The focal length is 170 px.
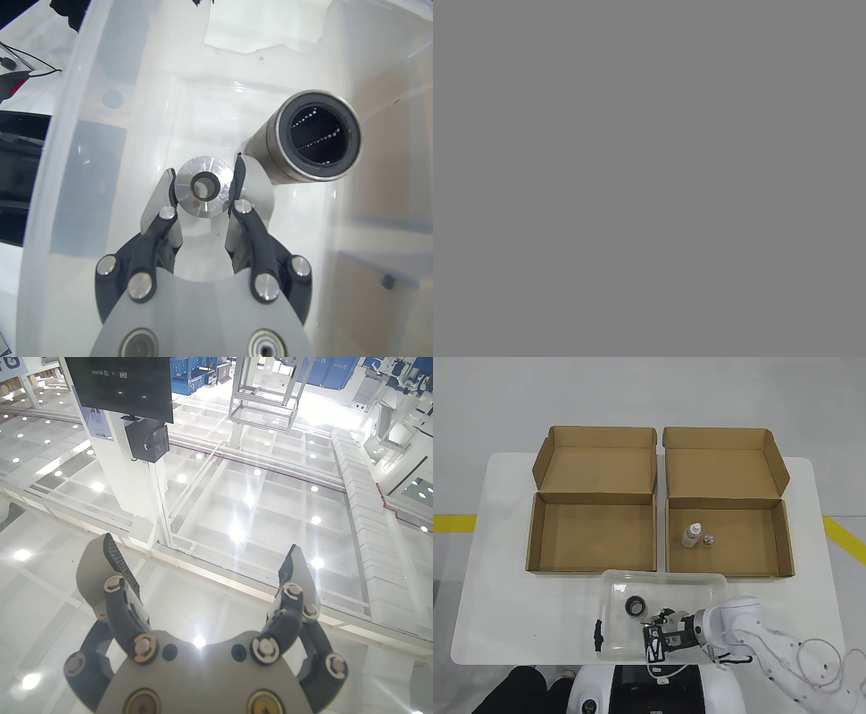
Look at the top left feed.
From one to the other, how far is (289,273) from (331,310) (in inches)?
5.00

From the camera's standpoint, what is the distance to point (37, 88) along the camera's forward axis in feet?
1.20

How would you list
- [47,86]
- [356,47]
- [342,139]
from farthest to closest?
[47,86] > [356,47] > [342,139]

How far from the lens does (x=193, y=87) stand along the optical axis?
158 millimetres

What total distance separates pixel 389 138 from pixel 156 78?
0.20 meters

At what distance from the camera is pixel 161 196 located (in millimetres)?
99

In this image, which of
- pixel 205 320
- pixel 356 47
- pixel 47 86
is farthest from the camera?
pixel 47 86

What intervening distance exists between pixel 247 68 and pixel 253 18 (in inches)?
2.52

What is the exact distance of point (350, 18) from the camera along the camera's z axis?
0.576 ft

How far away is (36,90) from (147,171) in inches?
19.37

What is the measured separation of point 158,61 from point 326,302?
27.4 centimetres

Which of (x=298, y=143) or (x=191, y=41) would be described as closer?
(x=298, y=143)

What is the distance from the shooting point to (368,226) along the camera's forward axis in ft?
0.40

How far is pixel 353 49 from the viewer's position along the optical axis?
172 mm

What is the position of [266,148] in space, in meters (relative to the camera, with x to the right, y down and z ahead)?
(0.029, -0.018, 0.101)

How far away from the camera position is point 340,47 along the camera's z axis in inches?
6.77

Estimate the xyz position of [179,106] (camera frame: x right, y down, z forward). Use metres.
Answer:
(-0.036, -0.068, 0.156)

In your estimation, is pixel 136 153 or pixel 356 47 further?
pixel 356 47

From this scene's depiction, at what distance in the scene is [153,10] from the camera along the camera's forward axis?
16.3 cm

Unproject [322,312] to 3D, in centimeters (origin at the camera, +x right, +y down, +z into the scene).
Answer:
(9.5, 12.0, 14.8)

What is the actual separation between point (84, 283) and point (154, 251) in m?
0.14

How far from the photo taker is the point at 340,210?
0.15 m

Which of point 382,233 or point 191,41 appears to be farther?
point 191,41
